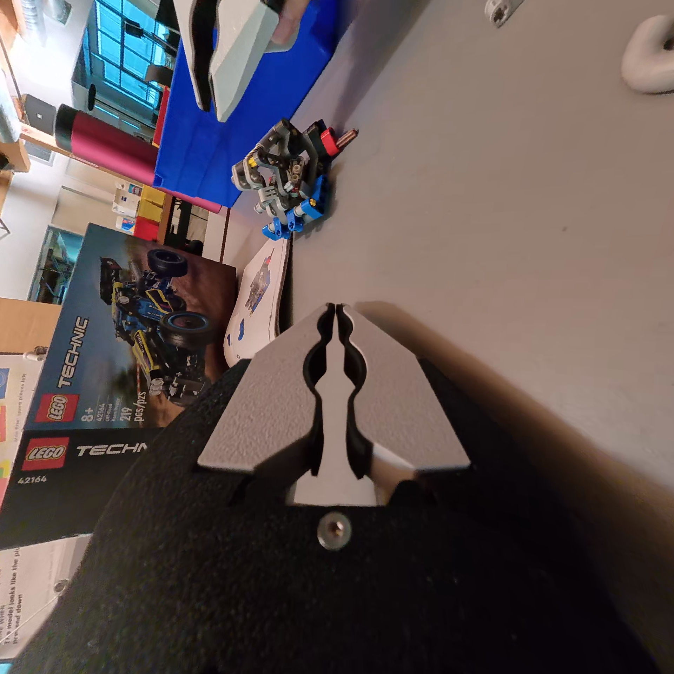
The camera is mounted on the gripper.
[request] Tell me how far into the scene the surface at column 363, row 48 sits, measured from the camera. Measure in centimetres. Return JSON.
[reply] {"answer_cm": 20.0}
[request] checking depth order, the surface at column 673, row 415 or the surface at column 78, row 382 nearer the camera? Return JSON.
[reply] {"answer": "surface at column 673, row 415"}
[request] distance camera the surface at column 358, row 496
Measure in centimetres. Return JSON.
[reply] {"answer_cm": 13.3}
[request] Let me know the depth of the surface at column 182, row 437. Measure in centimetres. Return JSON.
[reply] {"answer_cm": 7.1}
[request] What depth does the camera see the surface at column 319, row 265 at (centimetres)? Return JSON.
[reply] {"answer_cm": 19.7}
[request] What's the depth of the surface at column 29, row 0 in this frame (centimetres)? Return JSON.
[reply] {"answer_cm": 393.1}
